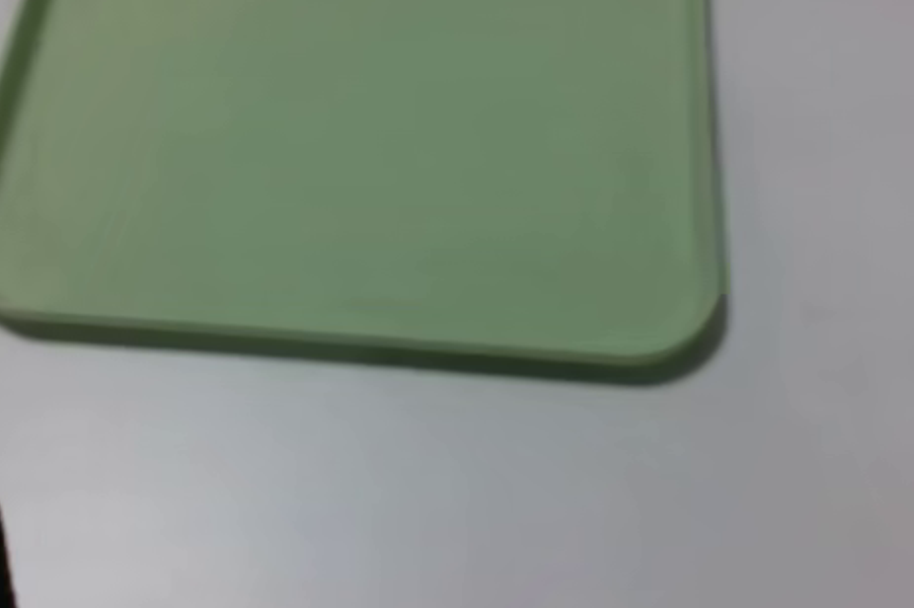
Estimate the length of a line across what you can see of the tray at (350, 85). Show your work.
Physical size ≈ 26.5 cm
Opposite edges: (0, 76), (707, 76)
Size in the image = 707 - 0 = 707 px
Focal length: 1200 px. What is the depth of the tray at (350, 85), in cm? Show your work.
Depth = focal length × physical size / size in the image = 1200 × 26.5 / 707 = 45.0 cm
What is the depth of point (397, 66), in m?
0.461
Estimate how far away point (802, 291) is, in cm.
40.7
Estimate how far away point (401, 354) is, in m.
0.396
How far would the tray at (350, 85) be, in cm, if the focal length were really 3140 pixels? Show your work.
Depth = focal length × physical size / size in the image = 3140 × 26.5 / 707 = 117.7 cm
